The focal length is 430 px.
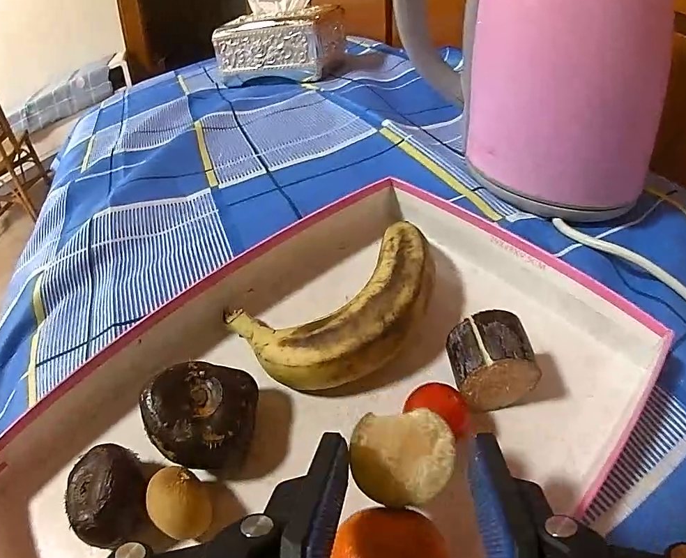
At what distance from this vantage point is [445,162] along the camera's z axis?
325mm

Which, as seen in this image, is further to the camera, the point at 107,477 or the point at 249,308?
the point at 249,308

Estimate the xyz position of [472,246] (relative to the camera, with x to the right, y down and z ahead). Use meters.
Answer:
(0.071, -0.019, 0.231)

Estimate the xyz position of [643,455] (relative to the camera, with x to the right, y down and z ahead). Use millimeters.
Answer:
(128, 74, 141)

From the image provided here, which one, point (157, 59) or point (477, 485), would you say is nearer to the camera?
point (477, 485)

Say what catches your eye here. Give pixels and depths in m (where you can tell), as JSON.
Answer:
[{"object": "pink electric kettle", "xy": [564, 46], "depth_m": 0.197}, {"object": "spotted banana", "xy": [348, 325], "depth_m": 0.180}, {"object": "peeled mandarin", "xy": [404, 457], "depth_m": 0.102}, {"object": "tissue box", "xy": [278, 42], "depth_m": 0.525}, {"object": "small red-orange fruit", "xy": [436, 405]}, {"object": "small tan longan", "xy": [178, 503], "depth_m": 0.131}]

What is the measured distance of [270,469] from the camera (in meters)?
0.160

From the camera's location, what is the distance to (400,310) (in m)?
0.182

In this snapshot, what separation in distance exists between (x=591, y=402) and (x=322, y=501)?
14.1 cm

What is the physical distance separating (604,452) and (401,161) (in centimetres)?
26.3

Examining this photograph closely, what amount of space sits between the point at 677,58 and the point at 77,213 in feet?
1.884

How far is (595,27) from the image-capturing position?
181 mm

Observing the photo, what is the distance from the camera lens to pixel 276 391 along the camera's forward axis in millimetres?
188

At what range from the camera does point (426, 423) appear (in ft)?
0.360

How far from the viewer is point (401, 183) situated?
0.257 metres

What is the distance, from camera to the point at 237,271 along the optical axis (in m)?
0.218

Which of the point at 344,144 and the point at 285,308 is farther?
the point at 344,144

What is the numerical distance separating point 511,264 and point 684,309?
0.379 ft
